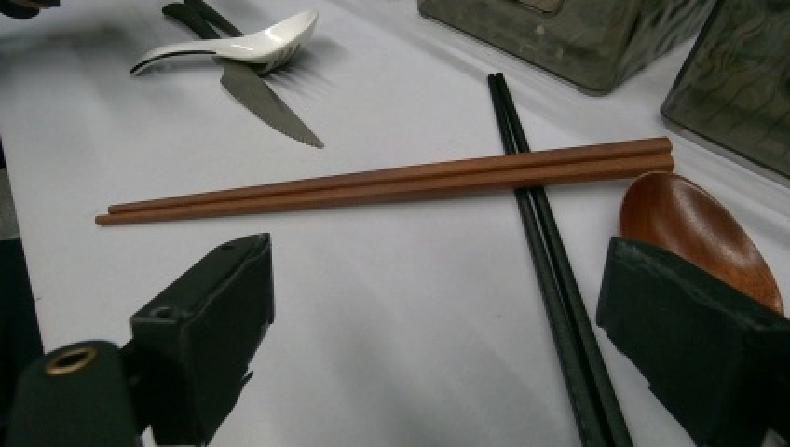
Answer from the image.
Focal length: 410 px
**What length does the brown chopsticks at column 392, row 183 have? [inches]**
~10 inches

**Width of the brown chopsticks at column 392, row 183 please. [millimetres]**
~14 millimetres

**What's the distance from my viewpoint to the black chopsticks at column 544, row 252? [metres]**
~0.15 metres

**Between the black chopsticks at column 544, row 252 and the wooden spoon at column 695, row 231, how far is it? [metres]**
~0.05 metres

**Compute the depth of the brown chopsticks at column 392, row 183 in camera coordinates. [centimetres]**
~18 centimetres

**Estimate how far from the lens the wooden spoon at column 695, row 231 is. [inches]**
~5 inches

